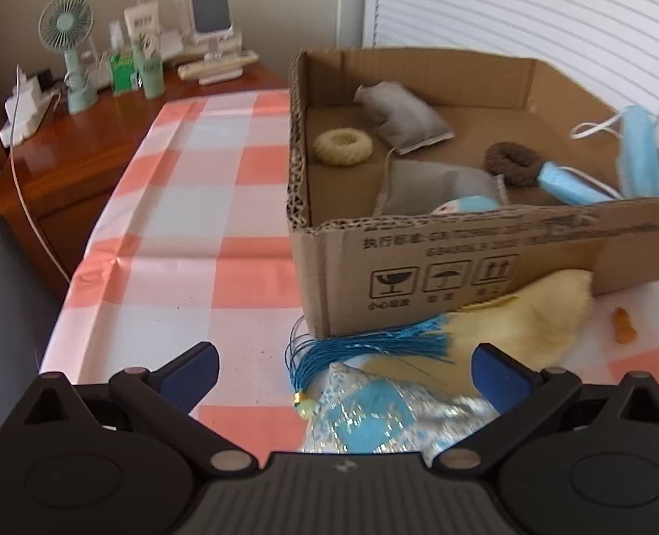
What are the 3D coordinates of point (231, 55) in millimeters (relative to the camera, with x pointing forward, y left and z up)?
(591, 175, 365)

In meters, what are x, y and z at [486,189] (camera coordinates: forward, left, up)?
(0.221, -0.096, 0.047)

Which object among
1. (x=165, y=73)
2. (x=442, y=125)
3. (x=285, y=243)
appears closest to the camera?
(x=285, y=243)

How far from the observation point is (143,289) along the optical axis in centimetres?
21.2

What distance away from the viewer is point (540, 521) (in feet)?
0.136

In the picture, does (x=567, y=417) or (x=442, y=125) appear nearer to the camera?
(x=567, y=417)

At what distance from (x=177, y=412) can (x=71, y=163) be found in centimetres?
49.3

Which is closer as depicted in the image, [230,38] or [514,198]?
[514,198]

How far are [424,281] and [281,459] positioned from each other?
11.9 cm

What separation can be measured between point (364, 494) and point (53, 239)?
1.909ft

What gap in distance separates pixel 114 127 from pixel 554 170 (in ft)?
1.777

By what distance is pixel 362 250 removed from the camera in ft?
0.483

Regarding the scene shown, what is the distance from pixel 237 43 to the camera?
63.2 cm

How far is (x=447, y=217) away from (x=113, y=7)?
2.765 ft

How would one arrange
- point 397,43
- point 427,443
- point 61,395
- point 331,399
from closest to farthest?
1. point 61,395
2. point 427,443
3. point 331,399
4. point 397,43

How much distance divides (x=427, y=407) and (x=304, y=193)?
0.327 feet

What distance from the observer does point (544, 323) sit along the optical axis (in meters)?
0.165

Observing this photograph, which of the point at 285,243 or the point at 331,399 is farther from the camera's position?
the point at 285,243

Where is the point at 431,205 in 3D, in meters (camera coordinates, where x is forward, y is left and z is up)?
(0.214, -0.058, 0.035)

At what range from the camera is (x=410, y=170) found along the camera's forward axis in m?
0.233

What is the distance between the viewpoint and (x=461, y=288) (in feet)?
0.572

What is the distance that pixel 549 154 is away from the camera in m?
0.296

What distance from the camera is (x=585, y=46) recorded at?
0.399m
